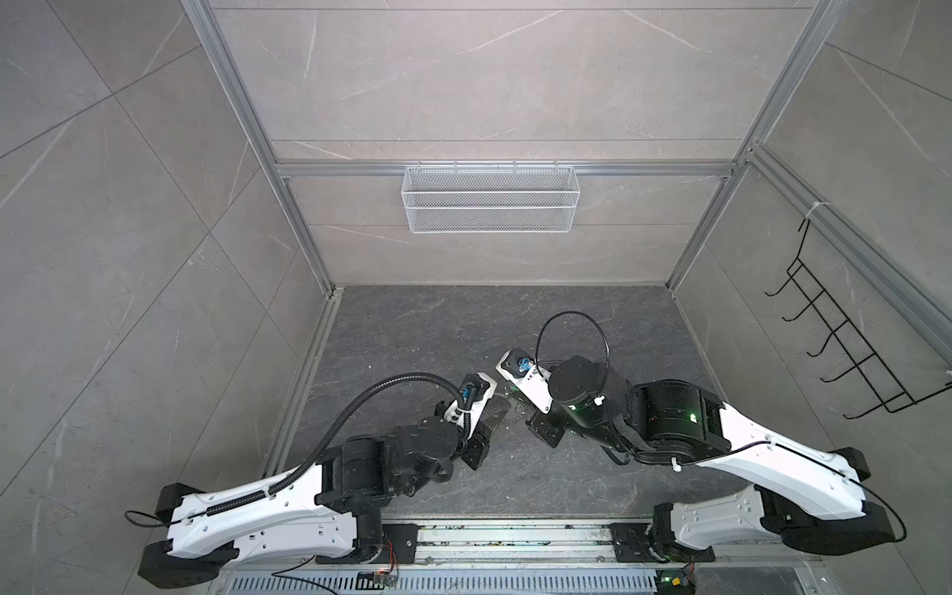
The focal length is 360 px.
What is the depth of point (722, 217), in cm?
103.2
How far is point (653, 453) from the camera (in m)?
0.373
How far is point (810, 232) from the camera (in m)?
0.748
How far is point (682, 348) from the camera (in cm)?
108.4
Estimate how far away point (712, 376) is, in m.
1.066
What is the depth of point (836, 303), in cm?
69.9
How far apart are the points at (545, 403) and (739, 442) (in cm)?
21.7
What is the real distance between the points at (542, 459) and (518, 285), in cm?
57.5
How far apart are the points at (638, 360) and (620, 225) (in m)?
0.398
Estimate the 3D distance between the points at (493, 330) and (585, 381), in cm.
73.9
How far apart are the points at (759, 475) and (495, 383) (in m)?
0.325
